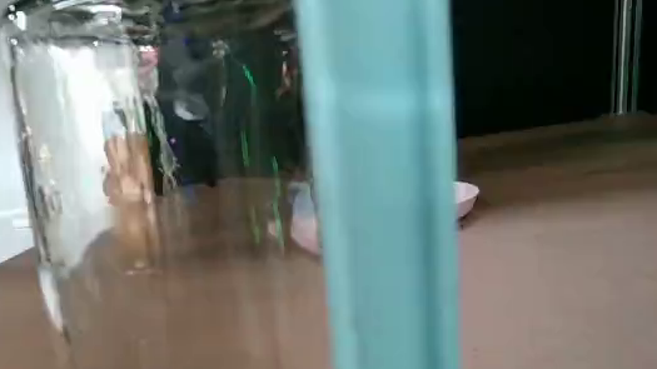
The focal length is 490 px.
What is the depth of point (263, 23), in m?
0.090
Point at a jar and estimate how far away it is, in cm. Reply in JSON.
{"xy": [153, 53], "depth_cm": 8.7}
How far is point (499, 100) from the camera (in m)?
1.155
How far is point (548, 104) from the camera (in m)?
1.154
